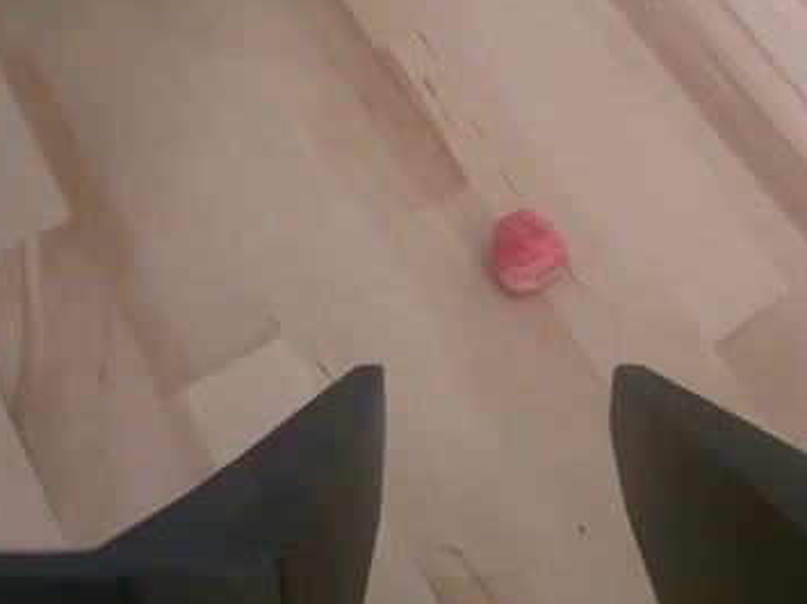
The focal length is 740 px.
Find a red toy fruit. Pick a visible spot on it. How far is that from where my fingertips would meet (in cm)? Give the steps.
Where the fingertips would meet: pixel (512, 387), depth ≈ 10.9 cm
Red toy fruit: pixel (527, 249), depth ≈ 27.1 cm
Ahead = object depth - fingertip depth = 27.1 - 10.9 = 16.2 cm
Right of the fingertips ≈ 2.1 cm
Down from the fingertips ≈ -2.3 cm
Total distance = √(ahead² + right² + down²) = √(16.2² + 2.1² + (-2.3)²) = 16.5 cm
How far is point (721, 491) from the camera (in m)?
0.074
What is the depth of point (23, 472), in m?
0.239
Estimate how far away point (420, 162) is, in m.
0.301
